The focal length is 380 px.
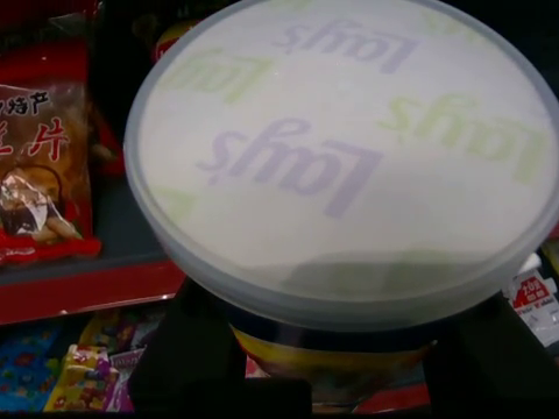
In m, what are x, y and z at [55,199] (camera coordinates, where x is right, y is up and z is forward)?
(-0.225, 0.010, 0.391)

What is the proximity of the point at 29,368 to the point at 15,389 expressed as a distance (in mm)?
40

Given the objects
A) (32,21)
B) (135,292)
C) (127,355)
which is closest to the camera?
(135,292)

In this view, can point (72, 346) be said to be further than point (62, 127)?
Yes

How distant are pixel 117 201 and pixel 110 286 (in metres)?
0.125

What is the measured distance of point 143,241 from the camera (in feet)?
1.273

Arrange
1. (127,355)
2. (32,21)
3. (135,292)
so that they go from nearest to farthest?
(135,292)
(32,21)
(127,355)

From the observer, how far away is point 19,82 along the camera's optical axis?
44.4 centimetres

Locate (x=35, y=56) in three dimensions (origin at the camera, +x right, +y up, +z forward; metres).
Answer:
(-0.288, 0.181, 0.462)

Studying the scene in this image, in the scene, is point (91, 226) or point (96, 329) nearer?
point (91, 226)

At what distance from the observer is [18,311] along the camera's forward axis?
0.378 m

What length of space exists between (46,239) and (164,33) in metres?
0.281

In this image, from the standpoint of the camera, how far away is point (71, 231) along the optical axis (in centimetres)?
38.4

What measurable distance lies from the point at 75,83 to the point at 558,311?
34.40 inches

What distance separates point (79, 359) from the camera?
0.734 metres

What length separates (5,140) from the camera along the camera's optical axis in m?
0.412

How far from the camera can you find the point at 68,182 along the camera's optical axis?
405 mm

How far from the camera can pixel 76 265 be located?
1.233 ft

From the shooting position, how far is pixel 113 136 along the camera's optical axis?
0.524 meters

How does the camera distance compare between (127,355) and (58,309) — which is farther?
(127,355)

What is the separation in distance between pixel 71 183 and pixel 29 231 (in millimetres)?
61

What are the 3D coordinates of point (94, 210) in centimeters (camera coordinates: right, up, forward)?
(-21.2, -0.1, 44.6)

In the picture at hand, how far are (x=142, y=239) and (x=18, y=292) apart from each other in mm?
126
